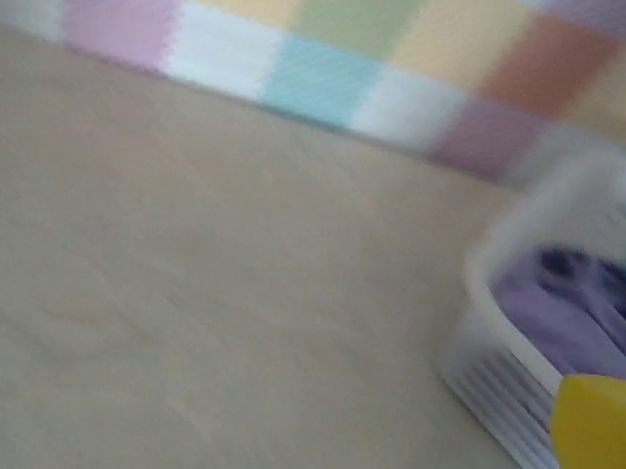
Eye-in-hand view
Query: Should you shift left or right to be lined up with the basket seen at (517, 386)?
Result: right
Query: what depth is the basket seen at (517, 386) at
Result: ~32.1 centimetres
